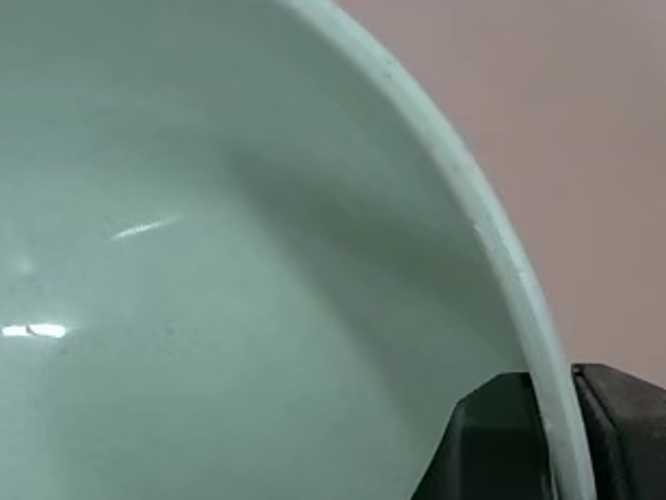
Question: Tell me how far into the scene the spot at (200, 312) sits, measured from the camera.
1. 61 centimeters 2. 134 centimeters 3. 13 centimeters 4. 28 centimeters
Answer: 3

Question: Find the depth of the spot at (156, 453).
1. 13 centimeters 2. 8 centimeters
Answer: 1

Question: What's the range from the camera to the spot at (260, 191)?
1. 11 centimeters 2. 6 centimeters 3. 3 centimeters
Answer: 1

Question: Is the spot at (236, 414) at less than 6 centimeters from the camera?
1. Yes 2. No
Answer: 2

